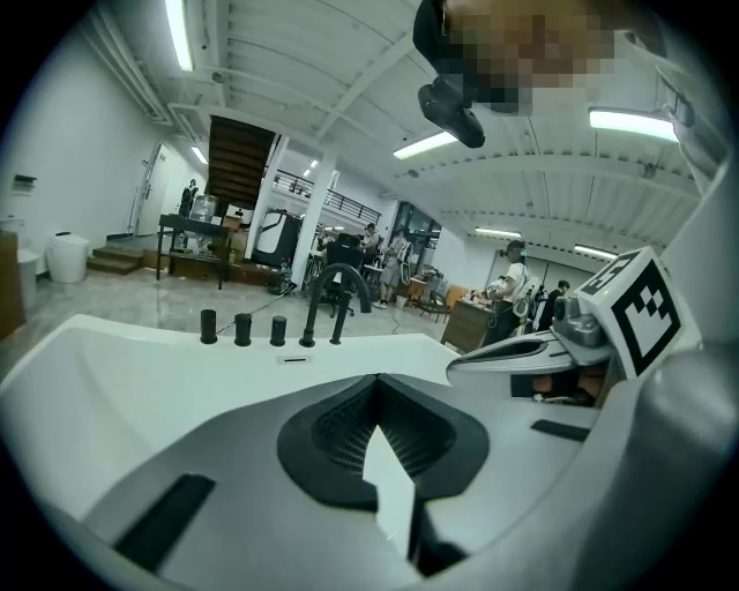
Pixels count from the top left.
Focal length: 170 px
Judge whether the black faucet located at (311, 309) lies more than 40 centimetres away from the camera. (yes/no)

yes

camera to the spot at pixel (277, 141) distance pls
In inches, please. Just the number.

92.6

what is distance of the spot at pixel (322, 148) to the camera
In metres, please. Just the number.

2.375

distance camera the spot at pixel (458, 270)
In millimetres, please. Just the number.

4632

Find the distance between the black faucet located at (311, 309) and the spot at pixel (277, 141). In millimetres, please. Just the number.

3679

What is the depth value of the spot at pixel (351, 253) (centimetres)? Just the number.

215.0

